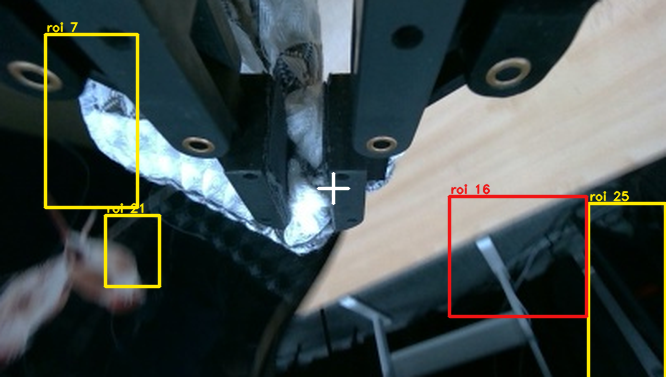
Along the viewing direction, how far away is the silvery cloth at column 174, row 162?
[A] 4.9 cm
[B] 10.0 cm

B

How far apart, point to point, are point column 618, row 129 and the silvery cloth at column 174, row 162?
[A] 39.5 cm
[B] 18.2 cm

A

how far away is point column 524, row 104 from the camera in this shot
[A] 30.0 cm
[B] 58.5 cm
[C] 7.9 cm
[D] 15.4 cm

A

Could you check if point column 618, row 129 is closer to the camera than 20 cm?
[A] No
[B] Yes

A

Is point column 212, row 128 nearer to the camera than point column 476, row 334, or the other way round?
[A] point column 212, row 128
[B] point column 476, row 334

A

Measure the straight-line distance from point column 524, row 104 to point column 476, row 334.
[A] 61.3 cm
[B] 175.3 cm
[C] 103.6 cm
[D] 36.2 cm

B

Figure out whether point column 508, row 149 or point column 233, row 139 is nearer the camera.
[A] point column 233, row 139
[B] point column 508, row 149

A

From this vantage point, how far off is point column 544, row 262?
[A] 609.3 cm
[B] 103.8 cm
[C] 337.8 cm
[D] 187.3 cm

D

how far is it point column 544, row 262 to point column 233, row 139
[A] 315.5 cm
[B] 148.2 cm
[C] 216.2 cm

C

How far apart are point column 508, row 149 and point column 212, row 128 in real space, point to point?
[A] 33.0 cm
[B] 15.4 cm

A

